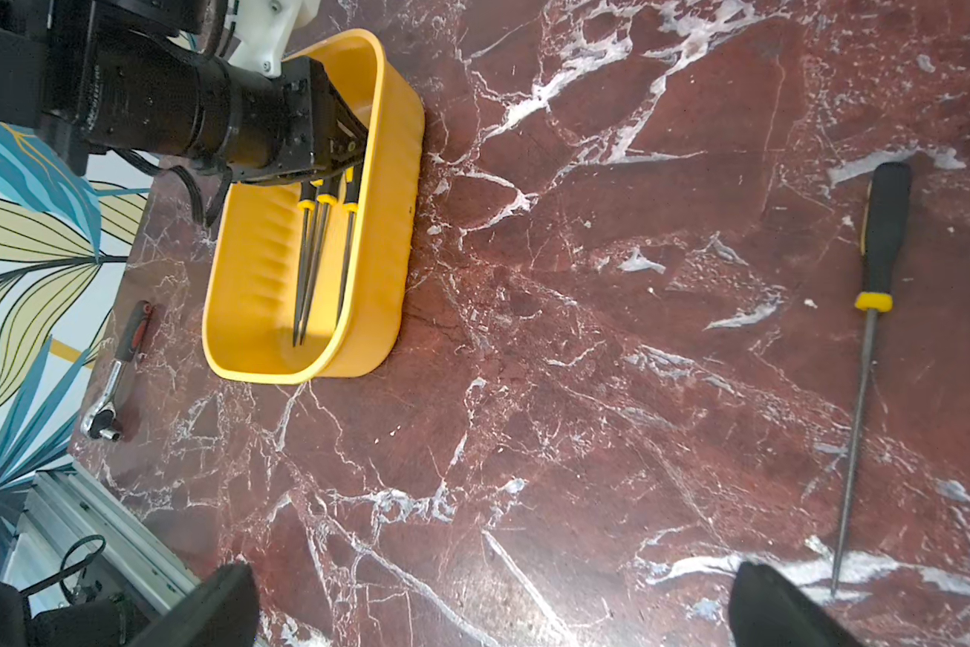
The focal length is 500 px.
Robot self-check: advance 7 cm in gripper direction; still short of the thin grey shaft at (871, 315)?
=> Yes.
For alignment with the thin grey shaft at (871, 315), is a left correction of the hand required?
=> No.
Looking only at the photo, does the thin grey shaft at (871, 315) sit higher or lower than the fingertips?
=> Higher.
